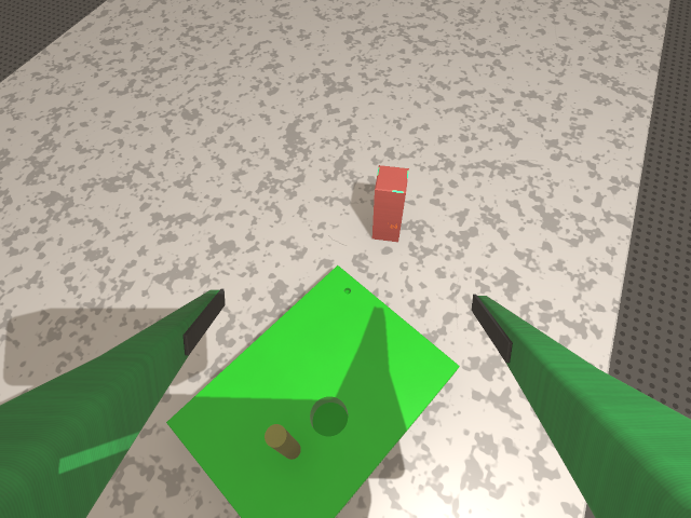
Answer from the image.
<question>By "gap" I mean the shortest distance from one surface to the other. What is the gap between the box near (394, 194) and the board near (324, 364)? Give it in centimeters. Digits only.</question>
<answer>4.5</answer>
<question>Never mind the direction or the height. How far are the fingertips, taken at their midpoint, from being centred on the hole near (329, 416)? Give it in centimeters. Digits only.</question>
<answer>2.7</answer>
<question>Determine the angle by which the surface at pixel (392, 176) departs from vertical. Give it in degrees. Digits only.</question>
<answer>90</answer>
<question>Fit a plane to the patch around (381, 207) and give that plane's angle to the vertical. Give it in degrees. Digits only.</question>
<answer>0</answer>
